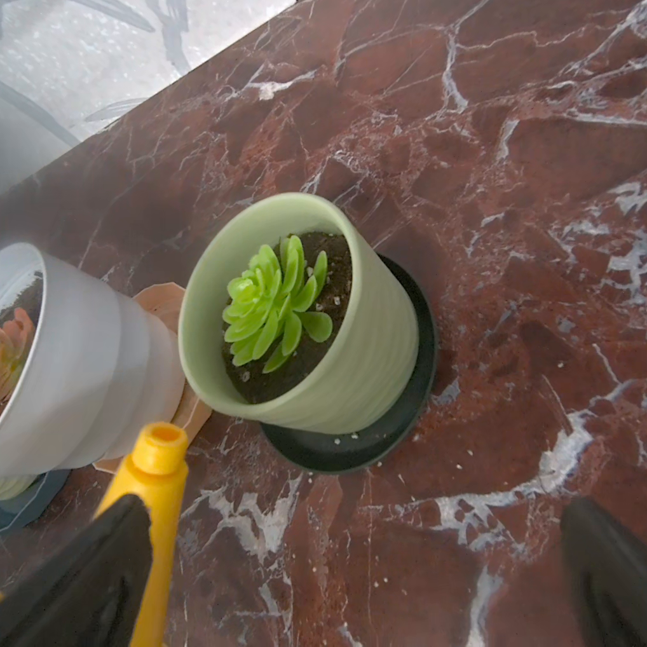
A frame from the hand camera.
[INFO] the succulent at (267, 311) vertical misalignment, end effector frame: 0.9 inches down
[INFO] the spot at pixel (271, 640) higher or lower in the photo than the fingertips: lower
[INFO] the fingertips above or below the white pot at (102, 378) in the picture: below
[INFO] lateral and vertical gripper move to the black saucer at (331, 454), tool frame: 0.6 inches left, 4.6 inches down
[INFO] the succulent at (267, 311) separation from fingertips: 4.9 inches
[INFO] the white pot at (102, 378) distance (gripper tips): 8.3 inches
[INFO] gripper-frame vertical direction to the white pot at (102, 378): down
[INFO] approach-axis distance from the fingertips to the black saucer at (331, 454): 4.6 inches
